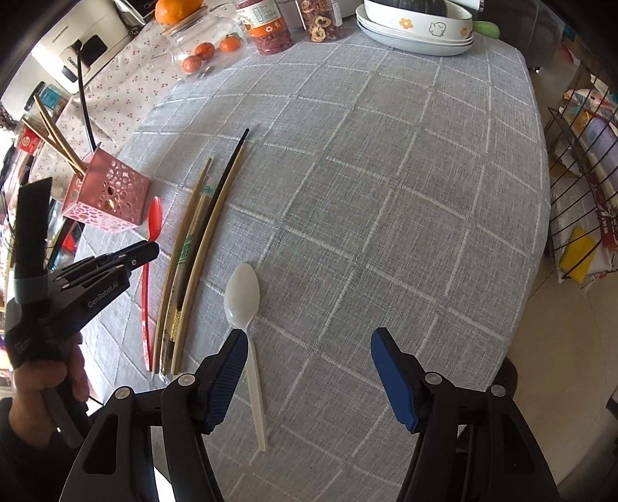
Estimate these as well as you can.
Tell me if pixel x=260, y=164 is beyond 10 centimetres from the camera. yes
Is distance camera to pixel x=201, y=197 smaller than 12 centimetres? no
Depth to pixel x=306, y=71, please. approx. 21.9 centimetres
